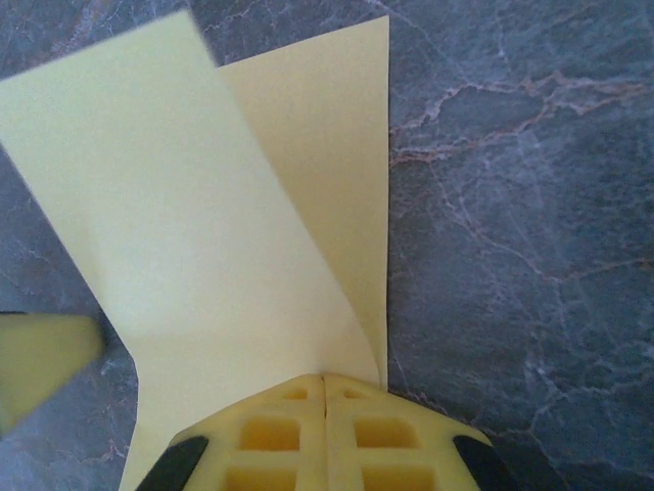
**Question:** How far away from the viewer does the spot at (190,262) sit?
A) 3 cm B) 5 cm C) 9 cm D) 2 cm
**Answer:** C) 9 cm

**Question:** Please report the distance between the lens and the spot at (149,396).
A) 16 cm B) 11 cm
**Answer:** B) 11 cm

**Question:** If you stretched a string from the spot at (149,396) straight to the spot at (384,432), how long would it be?
A) 15 cm B) 7 cm C) 3 cm D) 31 cm
**Answer:** B) 7 cm

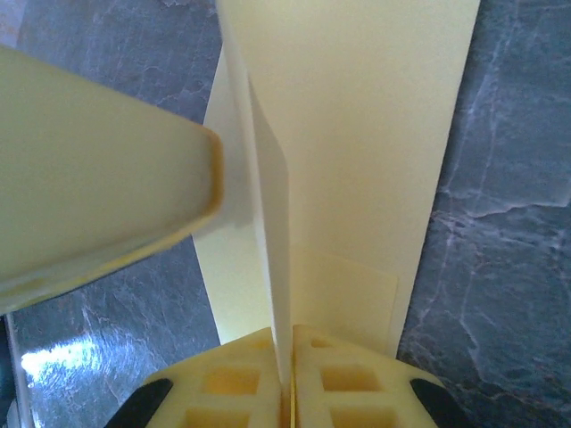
**Question:** How far away from the viewer does the spot at (162,366) sit?
A) 9 cm B) 14 cm
**Answer:** B) 14 cm

**Question:** Please report the distance between the lens and the spot at (547,132).
A) 7 cm B) 24 cm C) 13 cm
**Answer:** A) 7 cm

**Question:** If you stretched a string from the spot at (547,132) straight to the spot at (15,164), how long would it be?
A) 3 cm B) 5 cm C) 9 cm D) 16 cm
**Answer:** C) 9 cm

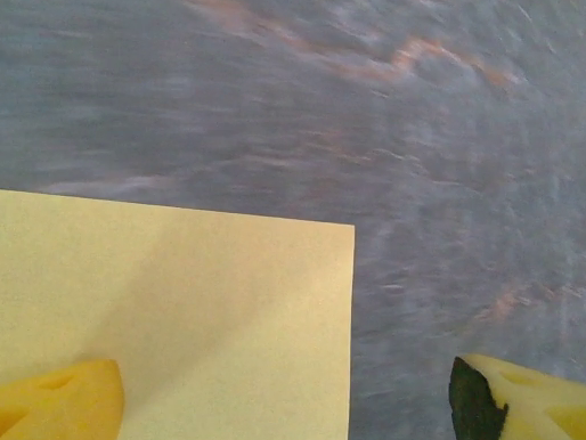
**Question:** How far away from the viewer does the spot at (180,16) sit?
A) 5 cm B) 11 cm
**Answer:** B) 11 cm

**Question:** Please report the distance between the lens and the spot at (503,247).
A) 20 cm B) 44 cm
**Answer:** A) 20 cm

**Question:** If you stretched a string from the spot at (114,145) straight to the spot at (503,247), how long would it be?
A) 5 cm B) 3 cm C) 17 cm D) 9 cm
**Answer:** C) 17 cm

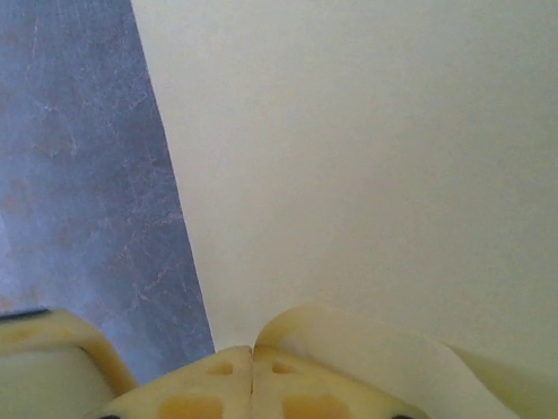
**Question:** How far away from the viewer does the spot at (140,18) sit?
A) 46 cm B) 5 cm C) 10 cm D) 22 cm
**Answer:** C) 10 cm

**Question:** Please report the distance between the lens and the spot at (245,191).
A) 23 cm B) 14 cm C) 38 cm D) 9 cm
**Answer:** D) 9 cm

**Question:** If you stretched a string from the spot at (245,191) straight to the spot at (52,113), how long would it be?
A) 15 cm B) 24 cm
**Answer:** A) 15 cm

